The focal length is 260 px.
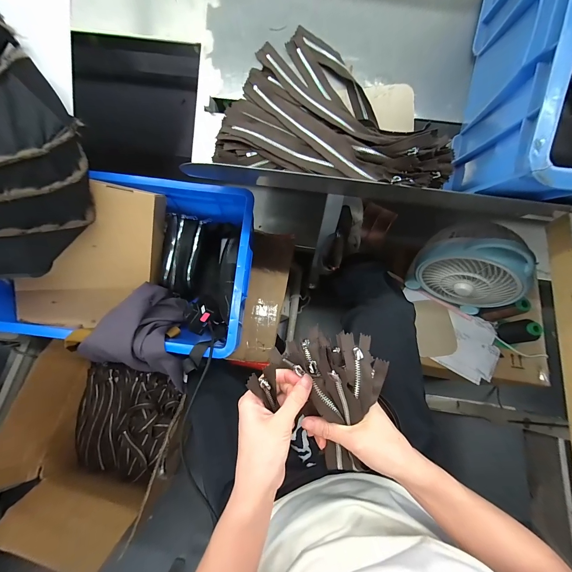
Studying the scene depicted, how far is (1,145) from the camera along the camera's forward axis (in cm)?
39.9

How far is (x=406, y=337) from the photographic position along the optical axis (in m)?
0.43

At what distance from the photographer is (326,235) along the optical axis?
2.164 feet

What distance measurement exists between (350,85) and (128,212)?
48.7 cm

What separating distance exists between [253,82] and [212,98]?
7.8 centimetres

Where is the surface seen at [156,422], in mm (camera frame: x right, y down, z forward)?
(-422, 446, 855)

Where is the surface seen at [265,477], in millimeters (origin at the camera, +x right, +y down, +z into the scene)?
(-19, 174, 238)

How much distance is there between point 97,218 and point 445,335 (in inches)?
33.94

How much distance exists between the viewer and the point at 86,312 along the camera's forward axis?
2.008 feet

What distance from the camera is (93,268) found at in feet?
1.90

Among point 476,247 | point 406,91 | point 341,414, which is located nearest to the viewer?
point 341,414

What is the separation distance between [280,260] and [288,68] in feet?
1.45

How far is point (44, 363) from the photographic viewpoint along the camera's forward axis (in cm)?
77.3

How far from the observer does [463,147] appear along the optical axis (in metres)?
0.44

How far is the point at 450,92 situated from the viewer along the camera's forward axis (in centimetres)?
45.2

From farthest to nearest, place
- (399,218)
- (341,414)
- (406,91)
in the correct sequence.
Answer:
1. (399,218)
2. (406,91)
3. (341,414)

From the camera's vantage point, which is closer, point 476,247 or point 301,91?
point 301,91

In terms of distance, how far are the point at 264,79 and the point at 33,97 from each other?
0.38 meters

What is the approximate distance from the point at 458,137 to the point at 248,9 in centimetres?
42.2

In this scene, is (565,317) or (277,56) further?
(277,56)

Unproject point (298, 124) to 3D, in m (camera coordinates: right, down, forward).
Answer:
(0.020, -0.268, 0.434)

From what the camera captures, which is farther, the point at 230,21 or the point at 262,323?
the point at 262,323

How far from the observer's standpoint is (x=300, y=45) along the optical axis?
0.45 meters
